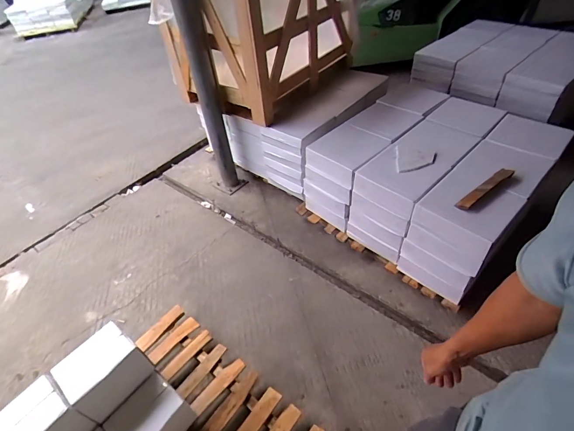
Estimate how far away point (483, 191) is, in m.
1.397
